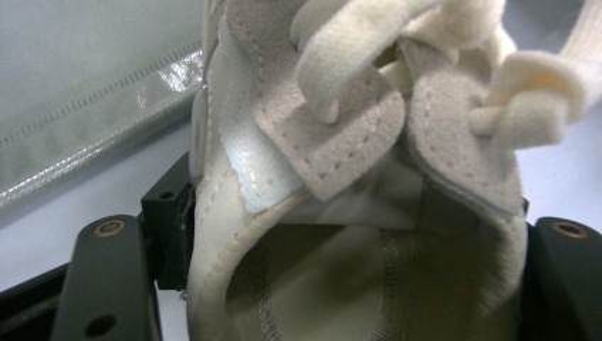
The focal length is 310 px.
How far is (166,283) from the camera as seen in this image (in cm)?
7.1

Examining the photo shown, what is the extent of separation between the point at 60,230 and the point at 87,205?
0.013 meters

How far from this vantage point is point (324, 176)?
0.047 meters

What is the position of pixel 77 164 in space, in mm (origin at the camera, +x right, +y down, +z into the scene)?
(-87, -3, 119)

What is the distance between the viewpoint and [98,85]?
126 millimetres

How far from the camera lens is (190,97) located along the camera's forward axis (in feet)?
0.422

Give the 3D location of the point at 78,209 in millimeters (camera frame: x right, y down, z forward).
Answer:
(-87, 15, 120)

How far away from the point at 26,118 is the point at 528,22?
240mm

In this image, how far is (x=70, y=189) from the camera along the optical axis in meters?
0.121

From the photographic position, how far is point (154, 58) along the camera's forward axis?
0.131m

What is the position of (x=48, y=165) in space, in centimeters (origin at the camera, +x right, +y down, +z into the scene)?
(-9.6, -0.2, 11.7)

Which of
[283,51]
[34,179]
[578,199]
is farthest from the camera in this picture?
[578,199]

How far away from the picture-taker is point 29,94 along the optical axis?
122mm

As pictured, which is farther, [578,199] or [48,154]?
[578,199]

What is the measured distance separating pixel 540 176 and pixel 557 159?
14 millimetres

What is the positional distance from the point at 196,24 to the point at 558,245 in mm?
145

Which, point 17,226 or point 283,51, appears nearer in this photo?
point 283,51

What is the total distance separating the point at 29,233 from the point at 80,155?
0.035 metres

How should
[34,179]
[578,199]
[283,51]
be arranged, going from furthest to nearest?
[578,199] → [34,179] → [283,51]

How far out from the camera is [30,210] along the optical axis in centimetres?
11.8

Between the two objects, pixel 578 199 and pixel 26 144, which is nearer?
pixel 26 144

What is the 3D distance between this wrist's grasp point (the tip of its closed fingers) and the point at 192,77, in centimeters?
6.6

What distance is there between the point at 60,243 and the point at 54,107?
0.054 metres

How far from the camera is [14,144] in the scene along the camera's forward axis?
4.66 inches

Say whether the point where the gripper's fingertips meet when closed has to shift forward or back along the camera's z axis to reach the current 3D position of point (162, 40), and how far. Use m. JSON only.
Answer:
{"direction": "forward", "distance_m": 0.025}

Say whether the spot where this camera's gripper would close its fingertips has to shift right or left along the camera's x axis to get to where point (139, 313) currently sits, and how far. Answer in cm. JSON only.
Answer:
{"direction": "left", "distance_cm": 2.9}

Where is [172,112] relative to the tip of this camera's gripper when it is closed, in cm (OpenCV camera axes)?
(-5.8, -1.9, 2.0)
